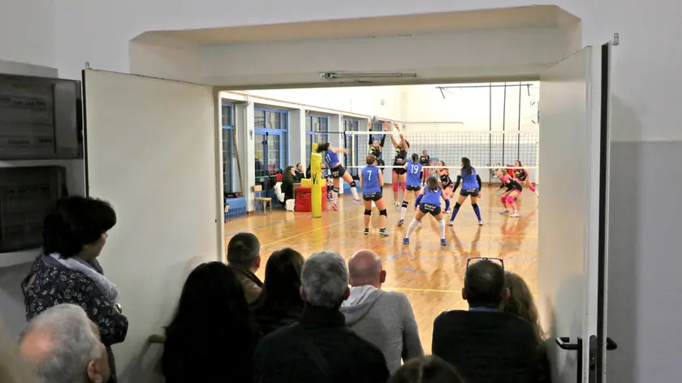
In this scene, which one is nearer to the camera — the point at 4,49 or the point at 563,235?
the point at 563,235

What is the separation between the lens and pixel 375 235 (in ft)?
36.6

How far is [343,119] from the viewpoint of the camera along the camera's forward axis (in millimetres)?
21734

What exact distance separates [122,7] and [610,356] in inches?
131

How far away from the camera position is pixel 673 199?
9.41 ft

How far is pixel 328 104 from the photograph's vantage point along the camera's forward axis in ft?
64.0

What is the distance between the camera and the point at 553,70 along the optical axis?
2.88m

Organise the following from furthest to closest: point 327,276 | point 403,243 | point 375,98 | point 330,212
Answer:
point 375,98
point 330,212
point 403,243
point 327,276

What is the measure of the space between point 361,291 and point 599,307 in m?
0.97

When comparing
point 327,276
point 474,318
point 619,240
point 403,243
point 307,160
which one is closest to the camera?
point 327,276

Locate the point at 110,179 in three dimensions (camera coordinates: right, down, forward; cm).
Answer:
(-127, -6, 327)

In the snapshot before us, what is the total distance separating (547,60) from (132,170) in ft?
8.10

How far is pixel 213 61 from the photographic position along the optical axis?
4027mm

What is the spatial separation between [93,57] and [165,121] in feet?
1.87

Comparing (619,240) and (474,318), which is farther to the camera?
(619,240)

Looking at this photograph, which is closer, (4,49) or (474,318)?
(474,318)

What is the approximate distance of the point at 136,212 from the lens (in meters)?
3.48

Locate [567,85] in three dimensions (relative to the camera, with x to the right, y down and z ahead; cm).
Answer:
(97, -46, 256)

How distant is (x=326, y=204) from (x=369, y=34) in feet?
42.9

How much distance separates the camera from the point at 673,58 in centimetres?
281

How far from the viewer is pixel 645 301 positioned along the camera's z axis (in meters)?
2.91

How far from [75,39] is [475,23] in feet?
7.84

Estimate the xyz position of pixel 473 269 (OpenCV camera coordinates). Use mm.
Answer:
(572, 337, 2561)
